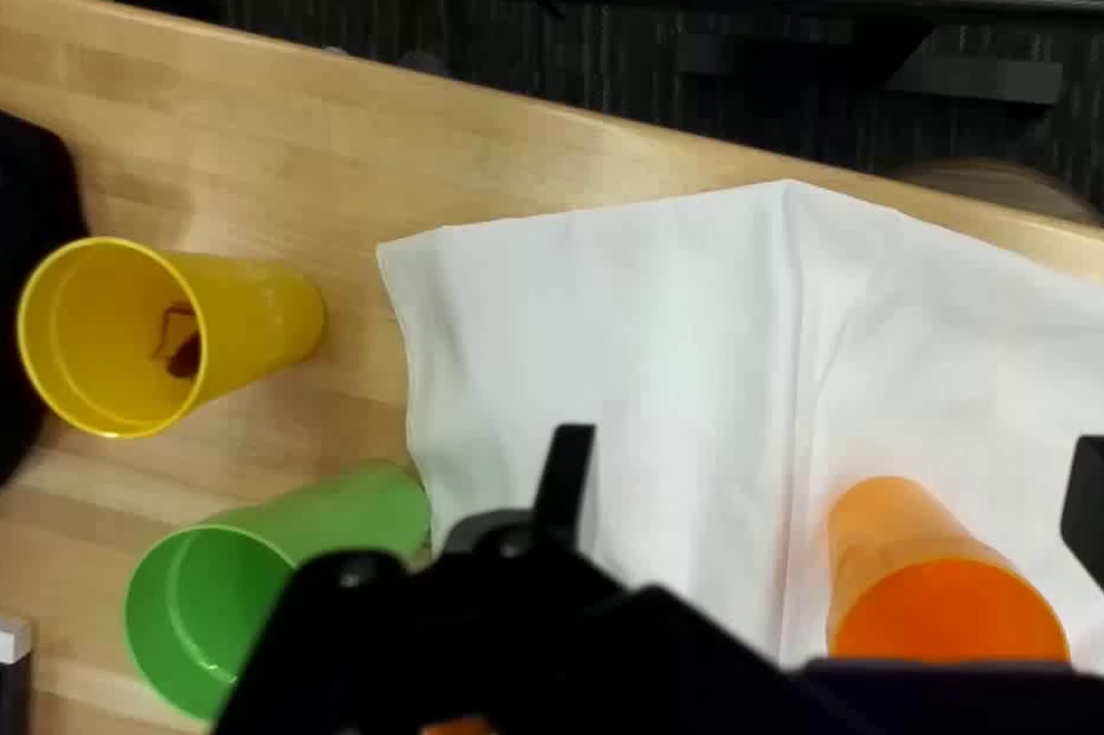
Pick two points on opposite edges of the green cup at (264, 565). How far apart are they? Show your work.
Real span ≈ 15.9 cm
Endpoints: (140, 668), (390, 463)
Span in pixels = √((390 - 140)² + (668 - 463)²) = 323 px
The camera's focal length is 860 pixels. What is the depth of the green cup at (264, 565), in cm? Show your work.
Depth = focal length · real span / span in pixels = 860 · 15.9 / 323 = 42.3 cm
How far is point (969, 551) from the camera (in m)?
0.335
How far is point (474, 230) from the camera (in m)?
0.466
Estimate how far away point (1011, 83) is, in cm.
139.7
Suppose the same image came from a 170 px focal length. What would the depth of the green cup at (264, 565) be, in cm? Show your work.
Depth = focal length · real span / span in pixels = 170 · 15.9 / 323 = 8.4 cm
